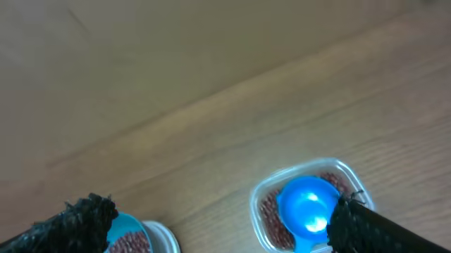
Centering the claw on the round teal bowl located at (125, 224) means moving it 171 mm left and 248 mm down.
In the gripper's forward direction, the gap from the tips to the blue scoop located at (307, 197) measures 203 mm.
Compared with the fingertips, the blue scoop located at (307, 197) sits off to the side by 128 mm right.
Along the gripper's pointing direction, the round teal bowl lies ahead of the fingertips by 213 mm.
